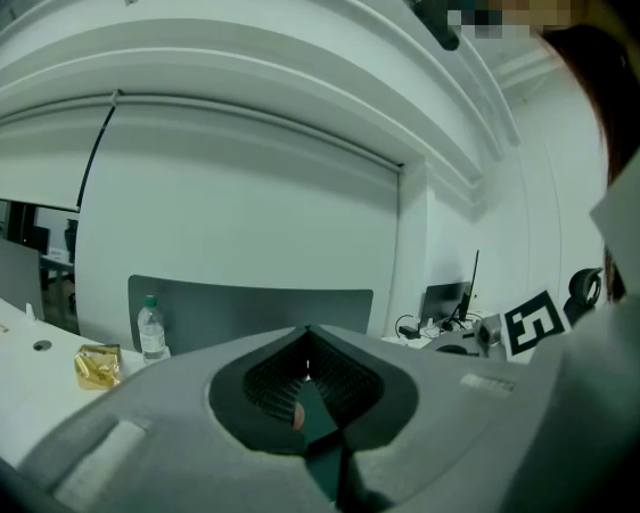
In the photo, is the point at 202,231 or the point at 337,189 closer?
the point at 202,231

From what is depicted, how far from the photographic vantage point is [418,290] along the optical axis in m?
0.95

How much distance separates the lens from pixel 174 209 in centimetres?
55.7

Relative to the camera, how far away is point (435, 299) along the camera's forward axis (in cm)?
93.1

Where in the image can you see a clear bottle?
(149, 331)

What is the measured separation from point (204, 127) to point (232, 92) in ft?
0.69

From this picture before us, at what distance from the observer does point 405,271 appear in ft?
3.40

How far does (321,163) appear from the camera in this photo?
2.754 feet

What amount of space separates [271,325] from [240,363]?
1.593 ft

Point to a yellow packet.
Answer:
(96, 367)

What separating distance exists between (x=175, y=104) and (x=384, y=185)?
4.189 feet

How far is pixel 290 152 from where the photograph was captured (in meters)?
0.76

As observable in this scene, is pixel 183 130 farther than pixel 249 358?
Yes

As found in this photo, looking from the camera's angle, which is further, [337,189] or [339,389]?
[337,189]

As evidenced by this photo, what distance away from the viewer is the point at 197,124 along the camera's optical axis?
55.1 cm

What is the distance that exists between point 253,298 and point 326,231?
520 millimetres

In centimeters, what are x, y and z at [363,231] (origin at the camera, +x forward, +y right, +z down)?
(98.0, 25.7, -14.1)

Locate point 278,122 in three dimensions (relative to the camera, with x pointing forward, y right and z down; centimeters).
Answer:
(69.9, -20.3, -67.0)

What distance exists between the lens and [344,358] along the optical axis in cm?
7.7
